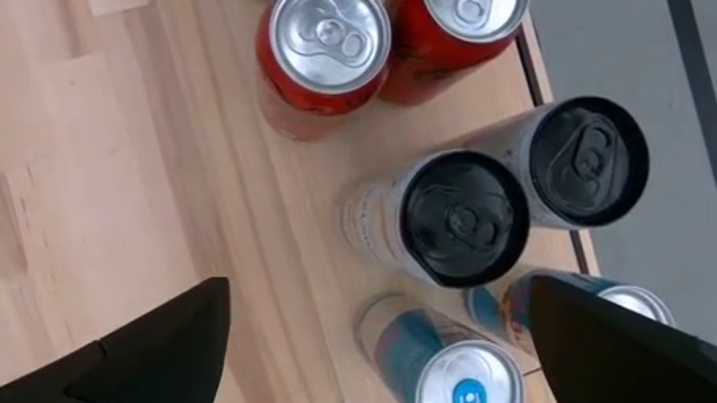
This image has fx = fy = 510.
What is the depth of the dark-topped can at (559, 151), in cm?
21.3
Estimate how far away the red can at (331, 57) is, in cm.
22.9
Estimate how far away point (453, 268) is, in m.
0.204
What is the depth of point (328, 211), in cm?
35.2
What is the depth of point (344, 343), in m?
0.354
